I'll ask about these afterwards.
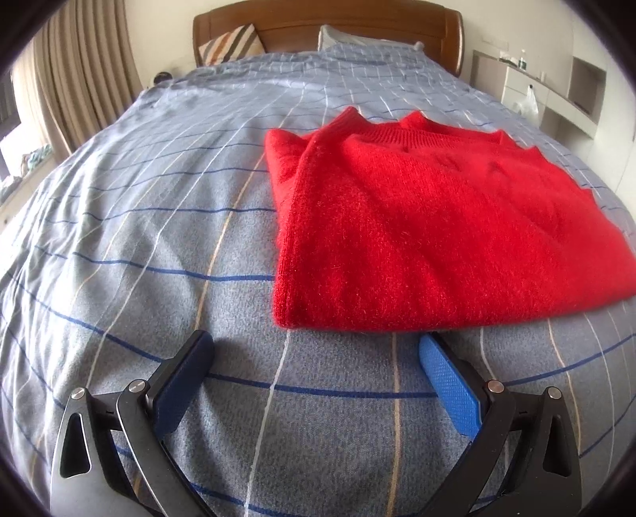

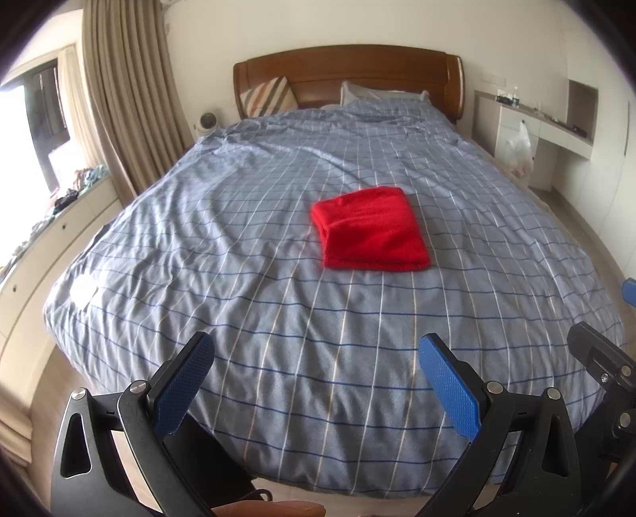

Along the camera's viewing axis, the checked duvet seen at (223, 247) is 472 millimetres out.
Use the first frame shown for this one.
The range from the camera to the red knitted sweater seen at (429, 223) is 107 millimetres.
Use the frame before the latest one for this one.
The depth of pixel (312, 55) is 883 millimetres.
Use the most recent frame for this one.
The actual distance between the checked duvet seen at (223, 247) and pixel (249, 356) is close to 253 millimetres.
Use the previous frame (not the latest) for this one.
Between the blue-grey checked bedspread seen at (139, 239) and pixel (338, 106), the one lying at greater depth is pixel (338, 106).
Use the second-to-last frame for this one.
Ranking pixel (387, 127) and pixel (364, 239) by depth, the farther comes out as pixel (387, 127).
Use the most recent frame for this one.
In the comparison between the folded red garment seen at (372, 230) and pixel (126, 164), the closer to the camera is the folded red garment seen at (372, 230).
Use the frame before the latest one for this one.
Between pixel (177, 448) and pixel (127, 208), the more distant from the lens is pixel (127, 208).
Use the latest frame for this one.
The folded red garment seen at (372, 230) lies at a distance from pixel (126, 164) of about 1972 millimetres.
